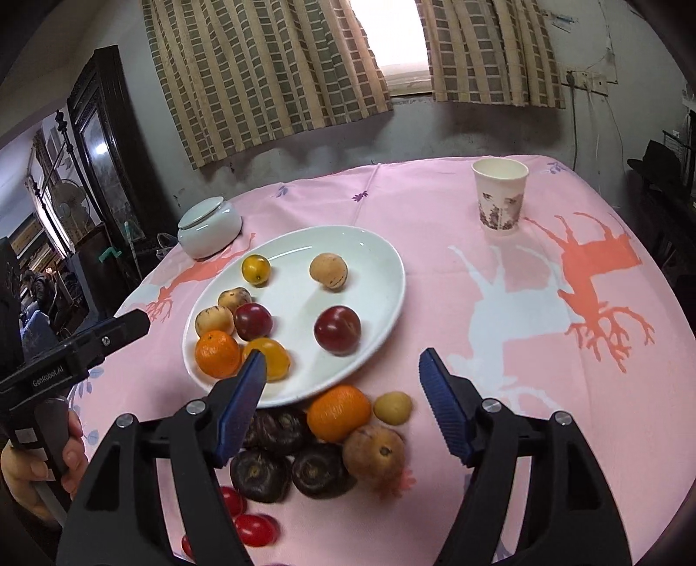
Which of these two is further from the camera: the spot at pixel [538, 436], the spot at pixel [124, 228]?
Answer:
That's the spot at pixel [124, 228].
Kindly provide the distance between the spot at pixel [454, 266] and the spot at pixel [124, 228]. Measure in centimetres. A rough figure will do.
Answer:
179 centimeters or so.
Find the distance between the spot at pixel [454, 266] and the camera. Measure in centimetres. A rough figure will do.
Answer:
Estimated at 28 centimeters.
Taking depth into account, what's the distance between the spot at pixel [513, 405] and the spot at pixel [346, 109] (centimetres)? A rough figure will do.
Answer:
That's roughly 92 centimeters.
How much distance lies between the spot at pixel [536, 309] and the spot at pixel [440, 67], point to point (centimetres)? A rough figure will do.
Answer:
I'd say 79 centimeters.
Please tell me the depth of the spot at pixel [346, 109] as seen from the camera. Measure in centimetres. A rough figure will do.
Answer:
About 76 centimeters from the camera.
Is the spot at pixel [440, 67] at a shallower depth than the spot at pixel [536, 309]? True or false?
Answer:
False.
